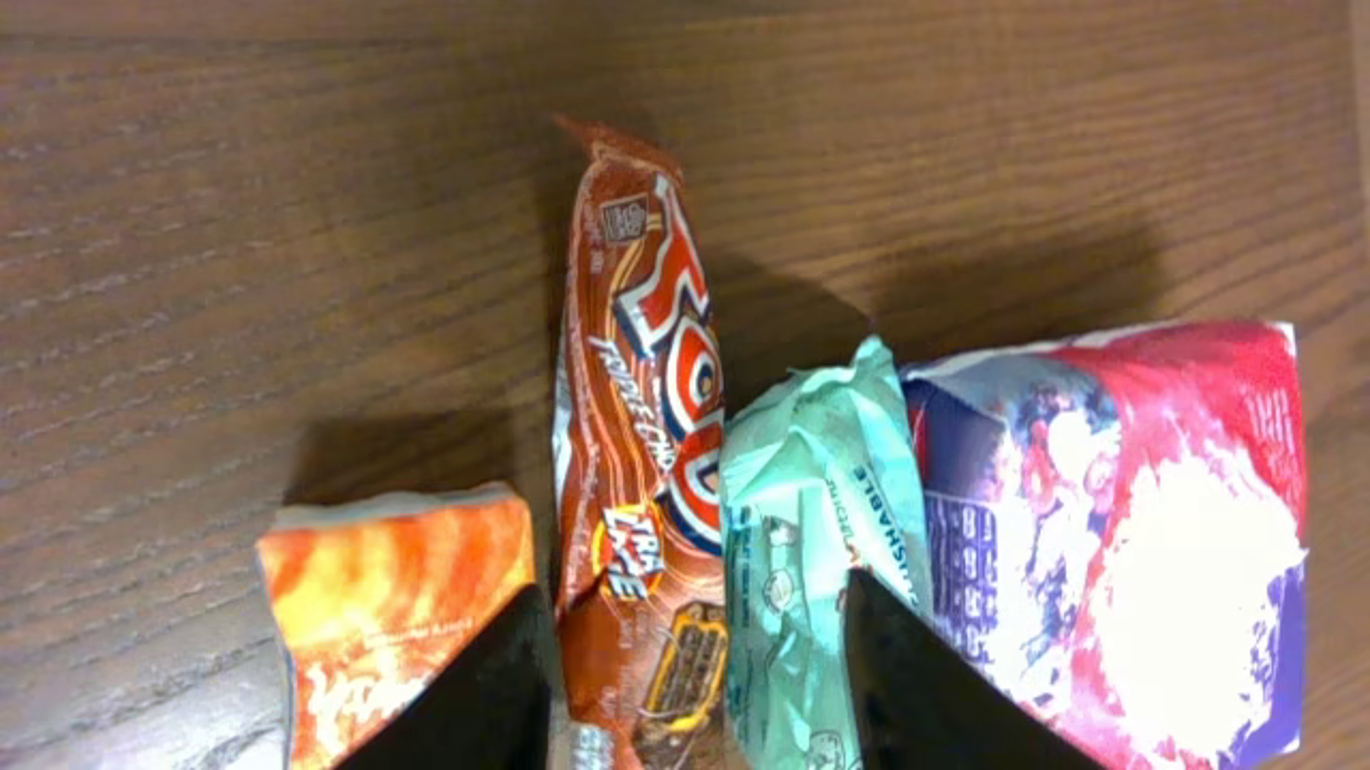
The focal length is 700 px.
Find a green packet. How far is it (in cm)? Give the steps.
Position in the image: (816, 467)
Endpoints: (726, 557), (925, 550)
Span in the image = sqrt((925 - 726)^2 + (557 - 550)^2) = 199 px
True span ≈ 4.6 cm
Distance from the camera = focal length * true span / span in the image = 700 * 4.6 / 199 = 16.2 cm
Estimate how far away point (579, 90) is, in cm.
17.2
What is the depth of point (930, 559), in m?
0.169
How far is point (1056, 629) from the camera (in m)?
0.160
